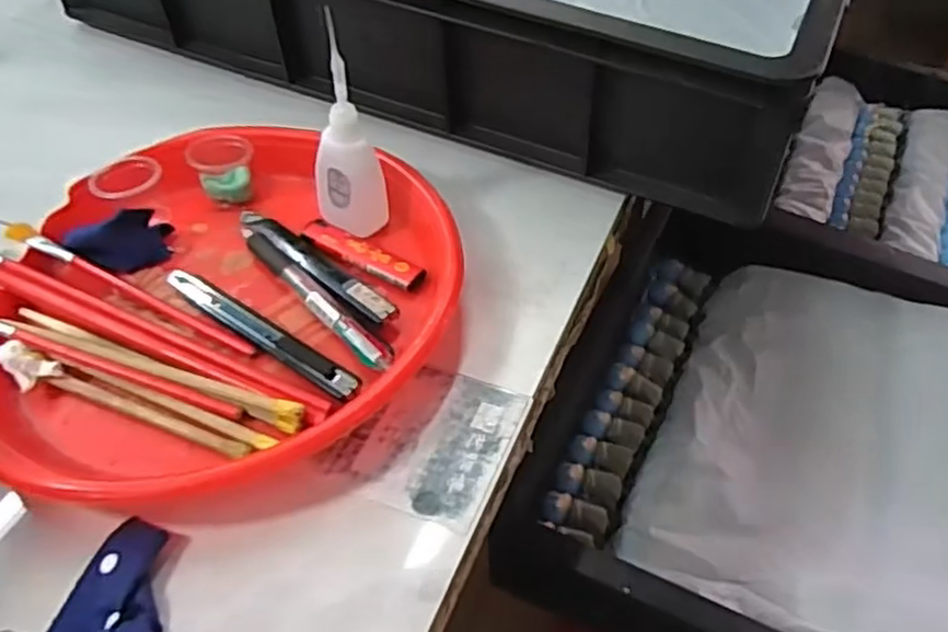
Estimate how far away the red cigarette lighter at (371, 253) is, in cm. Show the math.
Edges: (306, 226), (421, 283)
Real size parallel to the image plane ≈ 7.7 cm
Size in the image = √((421 − 306)² + (283 − 226)²) = 128 px
Focal length ≈ 730 px
Depth = focal length × real size / size in the image = 730 × 7.7 / 128 = 43.9 cm
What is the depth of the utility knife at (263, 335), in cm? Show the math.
Edges: (167, 272), (355, 394)
Real size parallel to the image plane ≈ 12.0 cm
Size in the image = √((355 − 167)² + (394 − 272)²) = 224 px
Depth = focal length × real size / size in the image = 730 × 12.0 / 224 = 39.1 cm
